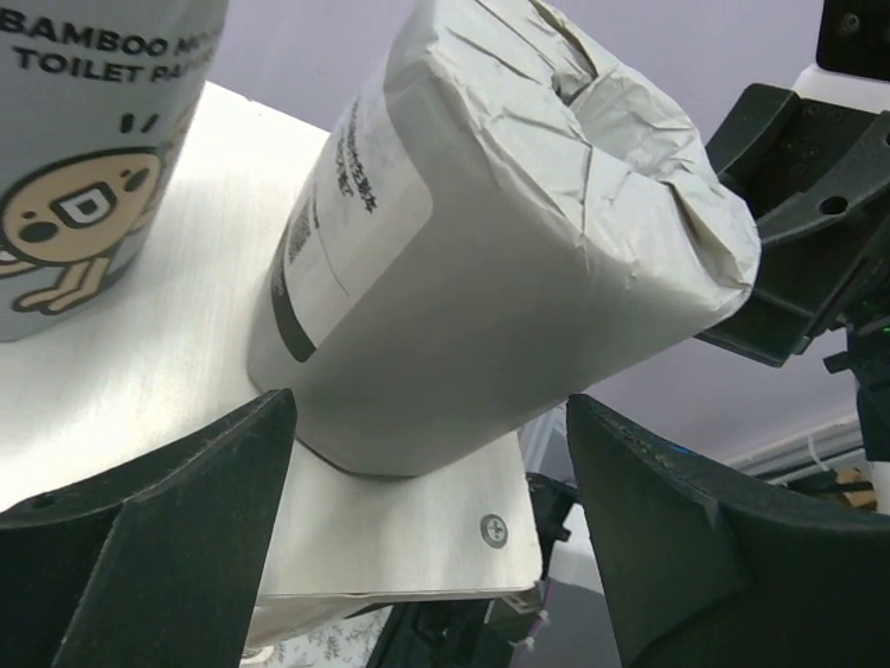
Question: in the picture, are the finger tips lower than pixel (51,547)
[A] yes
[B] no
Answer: B

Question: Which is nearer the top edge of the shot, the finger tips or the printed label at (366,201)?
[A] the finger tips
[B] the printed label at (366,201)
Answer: B

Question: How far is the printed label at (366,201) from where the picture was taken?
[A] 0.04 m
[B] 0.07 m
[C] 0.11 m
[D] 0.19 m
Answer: C

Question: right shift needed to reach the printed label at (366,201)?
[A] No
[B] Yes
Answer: A

